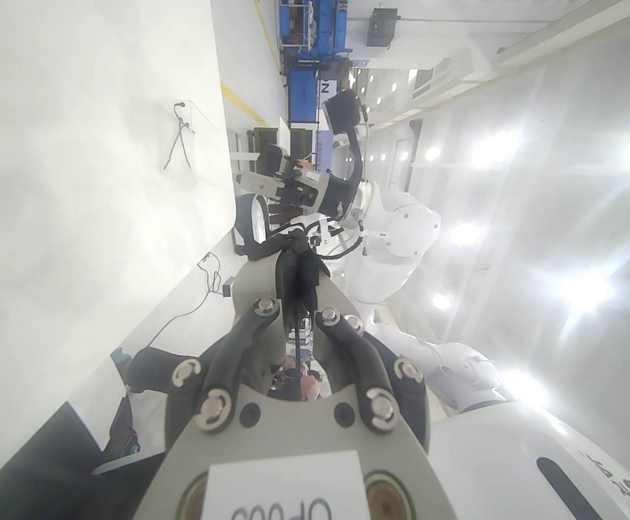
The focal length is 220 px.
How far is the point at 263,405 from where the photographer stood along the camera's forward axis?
0.207 feet

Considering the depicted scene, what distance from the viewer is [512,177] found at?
3.94 metres

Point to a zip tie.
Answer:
[298,325]

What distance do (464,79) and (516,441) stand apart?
234.74 inches

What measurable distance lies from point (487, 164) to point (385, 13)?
345.5 centimetres

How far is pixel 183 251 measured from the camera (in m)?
0.35

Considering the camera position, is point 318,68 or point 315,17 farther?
point 318,68

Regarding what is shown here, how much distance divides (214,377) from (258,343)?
2.1 cm

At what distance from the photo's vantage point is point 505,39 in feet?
13.17

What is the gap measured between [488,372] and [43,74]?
0.75m

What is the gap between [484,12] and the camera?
3.92 metres

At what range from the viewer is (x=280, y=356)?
0.329 ft

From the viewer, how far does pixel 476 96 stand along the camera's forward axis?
435.1 centimetres

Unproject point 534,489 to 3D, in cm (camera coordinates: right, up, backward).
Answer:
(28.5, -28.5, -27.0)

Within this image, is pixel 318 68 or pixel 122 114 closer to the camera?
pixel 122 114

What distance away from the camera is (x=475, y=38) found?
4.09 meters

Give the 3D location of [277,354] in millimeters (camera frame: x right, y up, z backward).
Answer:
(-11, -43, -98)

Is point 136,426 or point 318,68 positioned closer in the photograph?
point 136,426
